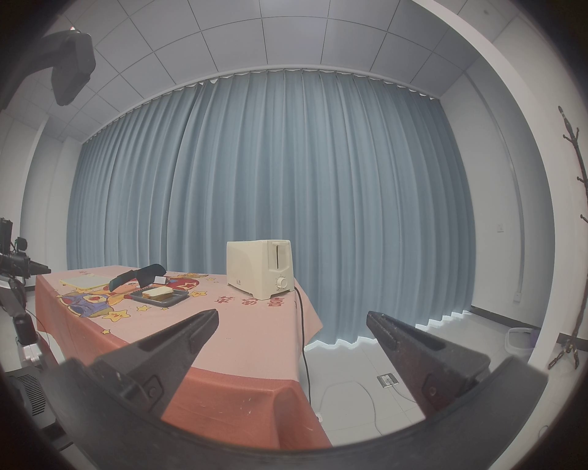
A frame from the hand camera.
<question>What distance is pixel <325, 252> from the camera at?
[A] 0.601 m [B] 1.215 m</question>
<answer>[B] 1.215 m</answer>
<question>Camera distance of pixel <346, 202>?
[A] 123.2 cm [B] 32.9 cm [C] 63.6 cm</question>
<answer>[A] 123.2 cm</answer>
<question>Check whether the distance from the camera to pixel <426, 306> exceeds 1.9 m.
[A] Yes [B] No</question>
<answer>[B] No</answer>
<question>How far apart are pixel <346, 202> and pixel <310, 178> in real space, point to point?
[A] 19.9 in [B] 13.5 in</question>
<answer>[B] 13.5 in</answer>
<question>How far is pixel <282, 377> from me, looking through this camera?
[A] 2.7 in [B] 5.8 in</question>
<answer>[B] 5.8 in</answer>
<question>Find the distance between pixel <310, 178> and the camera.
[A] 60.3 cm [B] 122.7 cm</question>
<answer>[B] 122.7 cm</answer>
